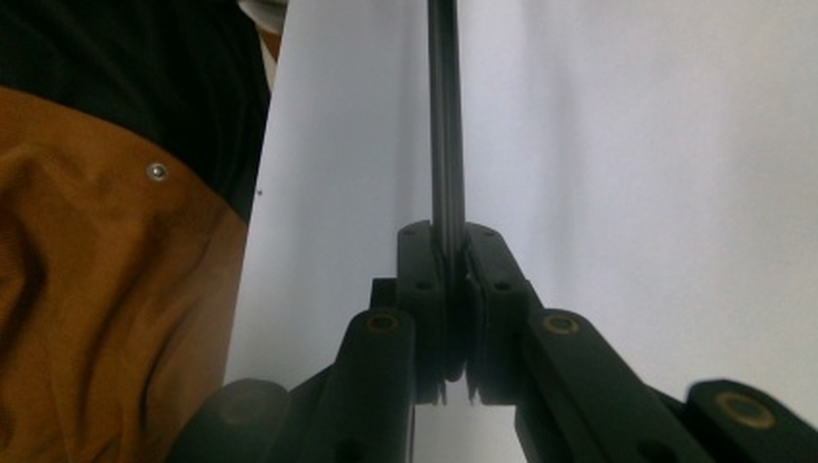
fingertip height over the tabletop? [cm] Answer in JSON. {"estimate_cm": 5.2}
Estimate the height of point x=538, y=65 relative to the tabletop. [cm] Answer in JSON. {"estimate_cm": 0.0}
